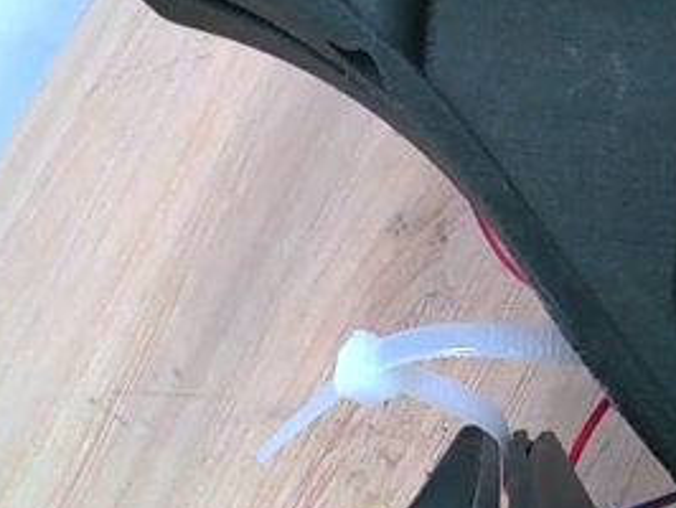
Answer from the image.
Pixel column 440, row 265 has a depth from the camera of 30.5 centimeters.
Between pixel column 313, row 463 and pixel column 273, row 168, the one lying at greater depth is pixel column 273, row 168.
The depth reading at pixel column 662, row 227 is 10.5 centimeters.
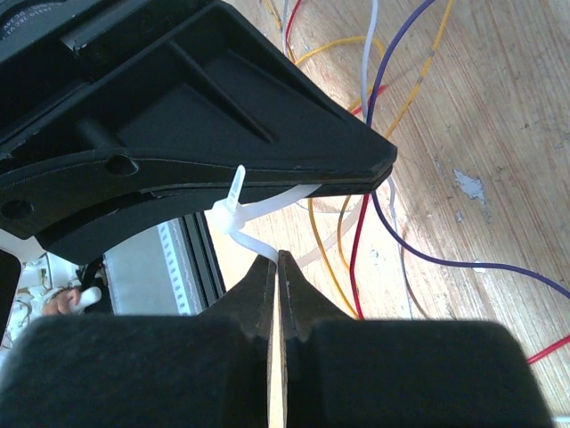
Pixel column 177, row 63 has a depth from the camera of 11.6 centimeters.
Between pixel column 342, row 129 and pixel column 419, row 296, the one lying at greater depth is pixel column 419, row 296.
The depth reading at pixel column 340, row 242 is 21.3 centimeters.
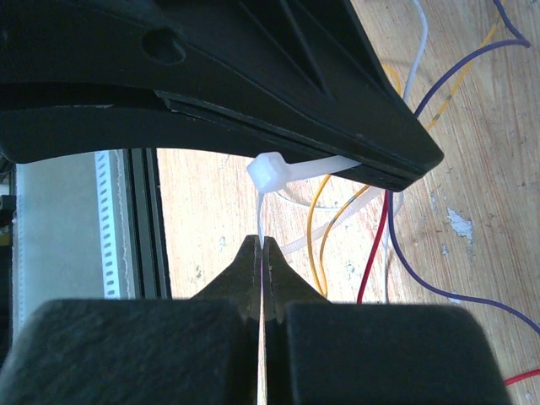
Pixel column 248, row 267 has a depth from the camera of 10.4 centimeters.
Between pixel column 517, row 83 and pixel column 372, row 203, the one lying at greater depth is pixel column 372, row 203.
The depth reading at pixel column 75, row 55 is 7.0 centimeters.
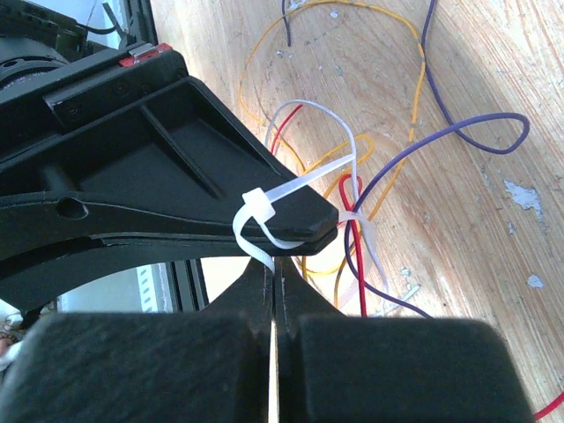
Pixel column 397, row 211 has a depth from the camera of 18.3 centimeters.
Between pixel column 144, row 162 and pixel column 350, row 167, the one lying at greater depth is pixel column 350, row 167.
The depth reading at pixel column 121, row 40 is 45.2 centimeters.
